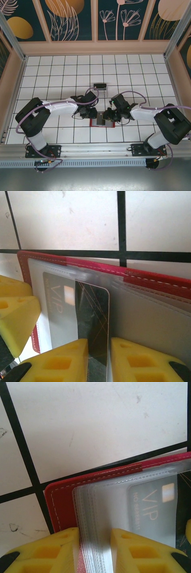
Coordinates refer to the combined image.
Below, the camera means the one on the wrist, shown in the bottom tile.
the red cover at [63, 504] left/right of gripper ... left
